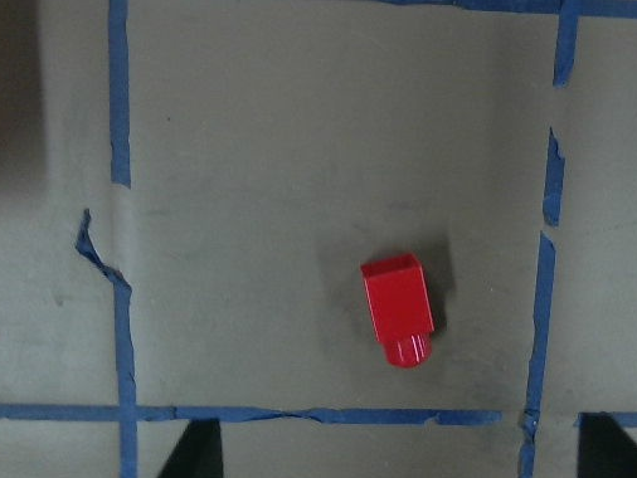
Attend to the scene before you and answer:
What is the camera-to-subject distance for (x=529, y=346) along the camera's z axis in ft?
1.116

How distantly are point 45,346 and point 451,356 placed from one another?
9.10 inches

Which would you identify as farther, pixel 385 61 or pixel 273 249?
pixel 273 249

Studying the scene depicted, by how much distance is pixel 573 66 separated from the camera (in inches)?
12.06

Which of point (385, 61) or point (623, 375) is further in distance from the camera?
point (623, 375)

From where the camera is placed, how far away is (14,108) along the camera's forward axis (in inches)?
12.35

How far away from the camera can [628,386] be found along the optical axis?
0.345 meters

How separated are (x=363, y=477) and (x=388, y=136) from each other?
0.672ft

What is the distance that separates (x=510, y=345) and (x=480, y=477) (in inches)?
3.41

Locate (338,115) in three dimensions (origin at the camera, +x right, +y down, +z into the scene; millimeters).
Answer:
(11, -67, 313)

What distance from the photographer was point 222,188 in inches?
12.67

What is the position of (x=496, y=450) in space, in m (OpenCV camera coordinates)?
(0.108, 0.129, 0.354)

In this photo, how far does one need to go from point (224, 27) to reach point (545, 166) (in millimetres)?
189

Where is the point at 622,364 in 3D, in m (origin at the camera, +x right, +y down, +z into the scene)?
(0.182, 0.075, 0.342)

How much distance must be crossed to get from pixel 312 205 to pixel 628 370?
21.4 cm

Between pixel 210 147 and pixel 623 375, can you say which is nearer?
pixel 210 147

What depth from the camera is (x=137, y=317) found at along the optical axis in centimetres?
33.8

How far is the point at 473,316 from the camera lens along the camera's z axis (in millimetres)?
336

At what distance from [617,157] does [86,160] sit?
29.1 cm

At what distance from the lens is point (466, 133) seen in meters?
0.314

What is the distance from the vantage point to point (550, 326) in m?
0.338
